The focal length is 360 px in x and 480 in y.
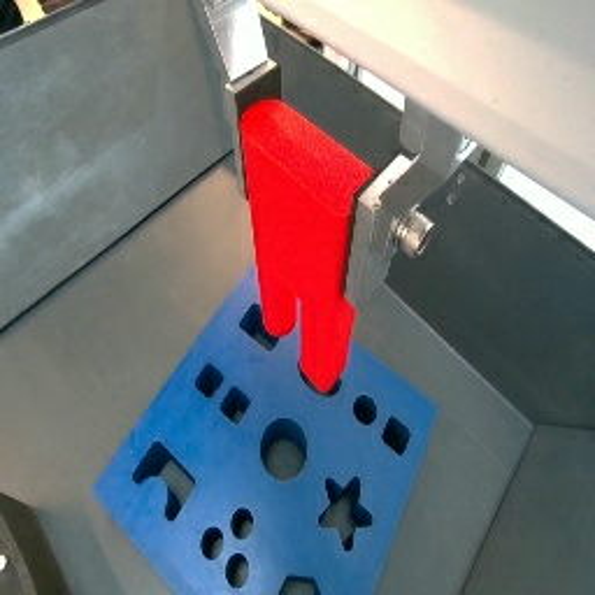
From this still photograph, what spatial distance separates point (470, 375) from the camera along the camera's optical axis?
42.0cm

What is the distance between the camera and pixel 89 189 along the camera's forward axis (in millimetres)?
469

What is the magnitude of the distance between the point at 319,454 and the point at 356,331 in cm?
14.5

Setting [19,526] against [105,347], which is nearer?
[19,526]

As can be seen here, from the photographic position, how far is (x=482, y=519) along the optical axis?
35.4 cm

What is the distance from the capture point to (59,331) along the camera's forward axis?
432 mm

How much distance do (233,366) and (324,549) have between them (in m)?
0.150

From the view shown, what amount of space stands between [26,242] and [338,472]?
41.5 centimetres

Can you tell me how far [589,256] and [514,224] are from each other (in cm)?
6.1

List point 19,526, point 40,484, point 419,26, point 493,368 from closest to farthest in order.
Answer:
point 419,26, point 19,526, point 40,484, point 493,368

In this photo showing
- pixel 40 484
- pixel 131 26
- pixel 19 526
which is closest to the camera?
pixel 19 526

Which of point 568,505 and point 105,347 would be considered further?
point 105,347

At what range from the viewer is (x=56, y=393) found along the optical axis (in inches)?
15.68

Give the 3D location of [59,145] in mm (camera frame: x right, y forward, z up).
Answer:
(-291, 451, 143)

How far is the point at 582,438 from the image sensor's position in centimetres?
35.3

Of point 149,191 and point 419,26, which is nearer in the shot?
point 419,26

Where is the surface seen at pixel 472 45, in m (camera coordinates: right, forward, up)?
(0.032, 0.064, 0.034)

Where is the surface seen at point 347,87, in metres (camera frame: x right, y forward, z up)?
(0.068, 0.431, 0.188)

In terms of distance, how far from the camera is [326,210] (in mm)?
113

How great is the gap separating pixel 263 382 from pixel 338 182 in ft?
0.861

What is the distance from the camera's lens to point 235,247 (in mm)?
492

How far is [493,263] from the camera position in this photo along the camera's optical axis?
0.369 metres

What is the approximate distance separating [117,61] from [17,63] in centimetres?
11.1
